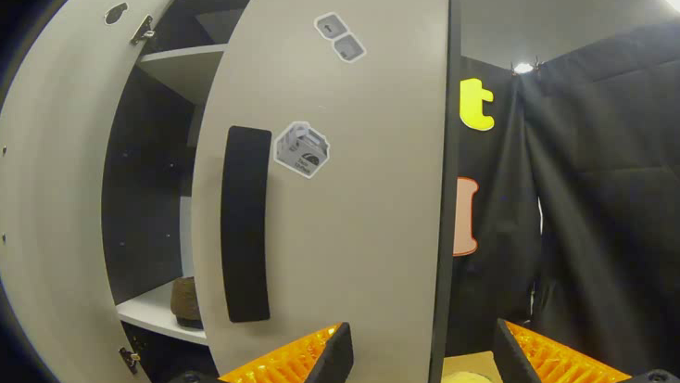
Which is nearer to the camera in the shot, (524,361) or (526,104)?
(524,361)

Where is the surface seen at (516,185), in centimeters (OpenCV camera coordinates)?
(68.0, -3.0, 100.8)

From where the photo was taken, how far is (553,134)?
936 millimetres

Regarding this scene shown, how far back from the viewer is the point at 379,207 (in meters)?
0.277

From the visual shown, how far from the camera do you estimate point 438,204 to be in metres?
0.298

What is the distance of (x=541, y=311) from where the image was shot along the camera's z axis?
83.9 centimetres

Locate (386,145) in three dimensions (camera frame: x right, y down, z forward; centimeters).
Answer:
(4.4, -5.1, 28.2)

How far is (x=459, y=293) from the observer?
95.9 cm

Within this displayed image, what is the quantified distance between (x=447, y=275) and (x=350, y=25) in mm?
327

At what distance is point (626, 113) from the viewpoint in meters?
0.610

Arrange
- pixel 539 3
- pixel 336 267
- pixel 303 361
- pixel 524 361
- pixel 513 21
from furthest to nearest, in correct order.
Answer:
pixel 513 21
pixel 539 3
pixel 336 267
pixel 303 361
pixel 524 361

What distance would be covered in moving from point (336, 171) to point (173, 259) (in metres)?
0.554

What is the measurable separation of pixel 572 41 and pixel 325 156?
1451 mm

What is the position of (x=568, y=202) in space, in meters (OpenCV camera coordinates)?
(0.807, 0.040, 0.833)

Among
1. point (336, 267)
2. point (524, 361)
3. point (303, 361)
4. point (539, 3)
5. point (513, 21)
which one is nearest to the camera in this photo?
point (524, 361)

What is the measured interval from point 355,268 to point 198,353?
55.0cm

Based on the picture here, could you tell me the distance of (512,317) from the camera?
0.899m

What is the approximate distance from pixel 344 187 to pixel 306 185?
3.5 centimetres

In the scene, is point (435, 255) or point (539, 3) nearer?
point (435, 255)

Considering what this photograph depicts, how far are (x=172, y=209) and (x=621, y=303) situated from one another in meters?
1.281

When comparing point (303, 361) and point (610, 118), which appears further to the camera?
point (610, 118)

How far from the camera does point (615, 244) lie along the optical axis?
614mm

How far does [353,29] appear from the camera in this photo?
27.5cm
